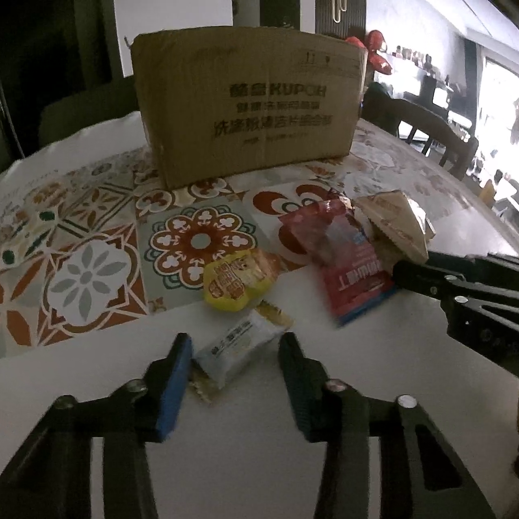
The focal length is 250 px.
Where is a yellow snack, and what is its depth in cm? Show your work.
Pixel: (243, 275)
Edges: (204, 295), (277, 264)
Apparent span = sqrt((277 - 204)^2 + (295 - 264)^2) = 79 px
Actual span ≈ 4.5 cm
Depth = focal length * actual span / apparent span = 250 * 4.5 / 79 = 14.2 cm
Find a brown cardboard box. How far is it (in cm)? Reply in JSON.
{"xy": [230, 100], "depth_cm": 16.9}
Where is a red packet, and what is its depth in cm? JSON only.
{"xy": [327, 230], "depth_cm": 15.1}
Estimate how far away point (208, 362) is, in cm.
11.4
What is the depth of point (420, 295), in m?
0.139
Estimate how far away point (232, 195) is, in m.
0.211
